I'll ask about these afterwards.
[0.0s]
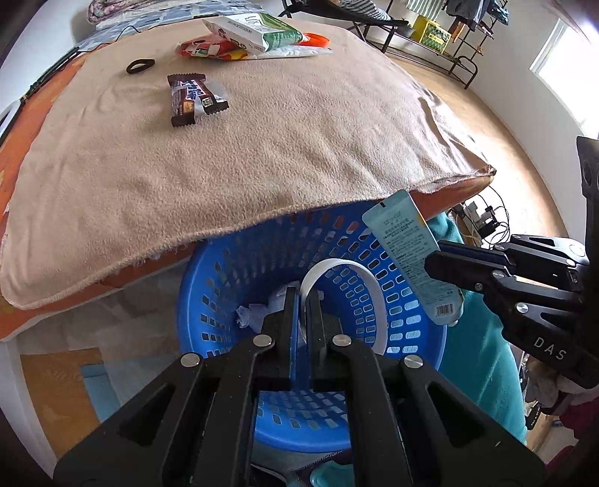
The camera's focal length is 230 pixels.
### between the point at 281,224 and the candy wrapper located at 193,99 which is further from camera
point at 281,224

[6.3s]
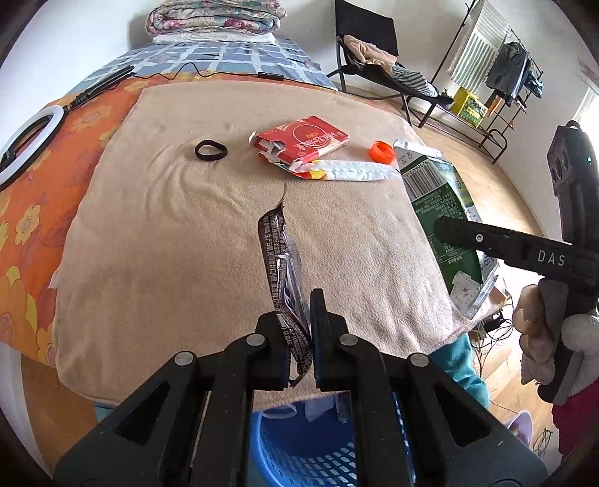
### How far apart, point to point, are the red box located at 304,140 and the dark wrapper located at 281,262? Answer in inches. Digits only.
9.4

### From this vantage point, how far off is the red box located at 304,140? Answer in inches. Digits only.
11.2

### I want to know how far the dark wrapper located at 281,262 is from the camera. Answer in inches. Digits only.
3.4

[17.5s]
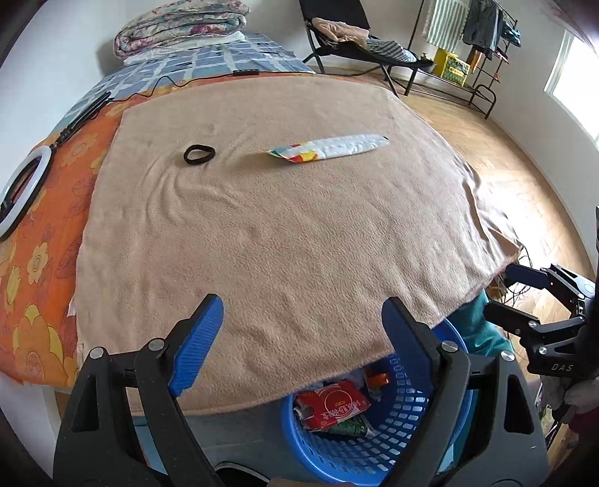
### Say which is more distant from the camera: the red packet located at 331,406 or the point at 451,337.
red packet located at 331,406

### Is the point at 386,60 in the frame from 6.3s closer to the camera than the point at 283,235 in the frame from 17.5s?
No.

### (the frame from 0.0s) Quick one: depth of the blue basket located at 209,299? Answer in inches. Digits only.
8.4

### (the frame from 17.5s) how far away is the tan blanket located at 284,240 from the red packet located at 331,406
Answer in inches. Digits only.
11.9

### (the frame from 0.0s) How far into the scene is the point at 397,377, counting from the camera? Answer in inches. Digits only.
2.4

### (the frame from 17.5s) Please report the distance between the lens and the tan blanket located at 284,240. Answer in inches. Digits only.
8.5

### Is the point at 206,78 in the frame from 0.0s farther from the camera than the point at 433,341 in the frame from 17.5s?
Yes.

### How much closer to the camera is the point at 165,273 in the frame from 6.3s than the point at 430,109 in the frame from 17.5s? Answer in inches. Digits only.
47.1

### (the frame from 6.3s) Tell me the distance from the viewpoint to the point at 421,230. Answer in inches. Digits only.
11.5

